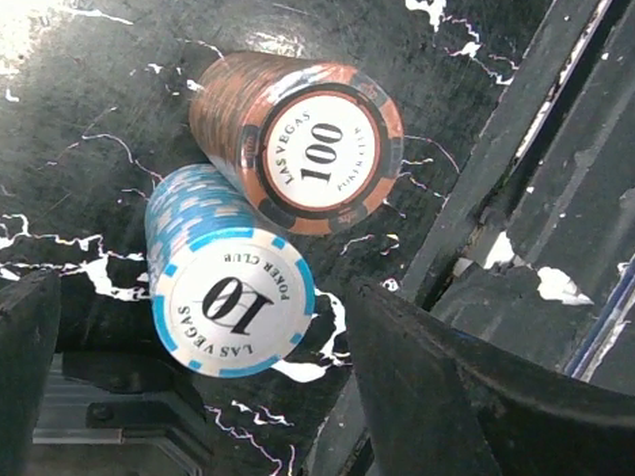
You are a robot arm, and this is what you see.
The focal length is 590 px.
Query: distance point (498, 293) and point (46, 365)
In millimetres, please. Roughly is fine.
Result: 182 millimetres.
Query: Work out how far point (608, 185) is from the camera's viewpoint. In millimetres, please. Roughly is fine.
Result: 252 millimetres.
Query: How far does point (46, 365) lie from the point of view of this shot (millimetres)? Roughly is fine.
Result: 132 millimetres.
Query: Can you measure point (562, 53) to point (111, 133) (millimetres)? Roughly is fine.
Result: 164 millimetres.
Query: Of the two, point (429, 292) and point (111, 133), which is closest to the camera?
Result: Point (111, 133).
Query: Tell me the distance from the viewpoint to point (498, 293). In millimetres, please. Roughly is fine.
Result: 253 millimetres.
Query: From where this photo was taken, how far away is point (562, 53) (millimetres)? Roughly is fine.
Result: 228 millimetres.
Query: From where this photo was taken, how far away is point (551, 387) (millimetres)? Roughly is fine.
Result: 85 millimetres.
